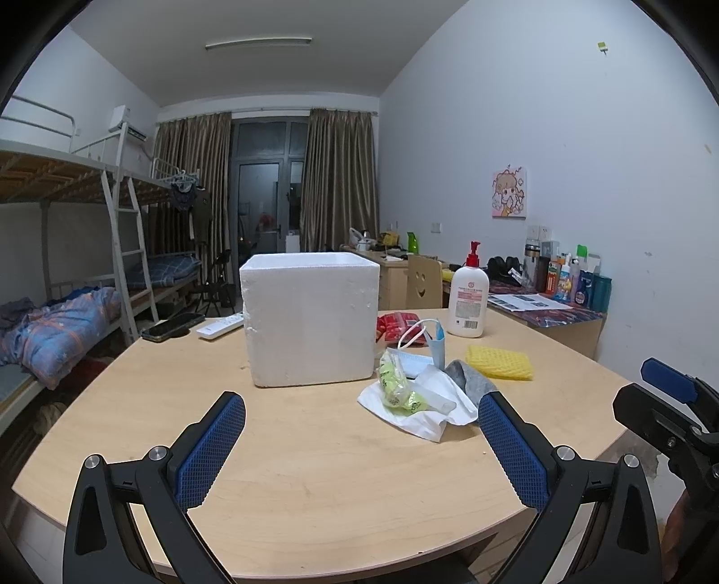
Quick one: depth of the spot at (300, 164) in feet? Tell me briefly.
The spot at (300, 164) is at a depth of 11.4 feet.
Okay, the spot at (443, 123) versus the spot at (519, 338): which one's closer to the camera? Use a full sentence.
Looking at the spot at (443, 123) and the spot at (519, 338), the camera sits closer to the spot at (519, 338).
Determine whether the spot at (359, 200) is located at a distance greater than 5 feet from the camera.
yes
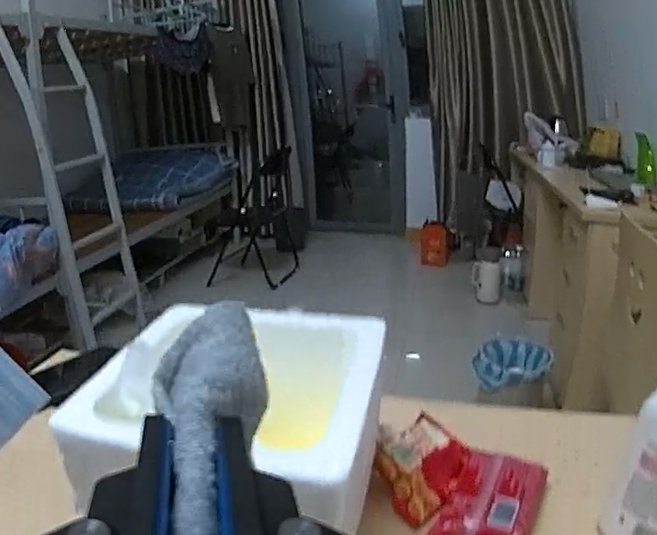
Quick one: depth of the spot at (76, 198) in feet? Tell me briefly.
The spot at (76, 198) is at a depth of 10.0 feet.
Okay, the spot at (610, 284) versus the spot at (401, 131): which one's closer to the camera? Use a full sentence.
Looking at the spot at (610, 284) and the spot at (401, 131), the camera sits closer to the spot at (610, 284).
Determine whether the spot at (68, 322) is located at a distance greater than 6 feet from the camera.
yes
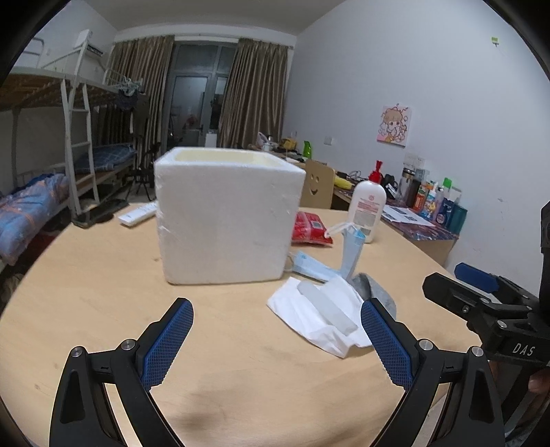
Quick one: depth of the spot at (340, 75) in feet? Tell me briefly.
The spot at (340, 75) is at a depth of 5.5 feet.
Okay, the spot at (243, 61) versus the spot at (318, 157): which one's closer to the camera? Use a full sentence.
Looking at the spot at (243, 61) and the spot at (318, 157), the camera sits closer to the spot at (318, 157).
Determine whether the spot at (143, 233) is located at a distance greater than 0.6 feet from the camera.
yes
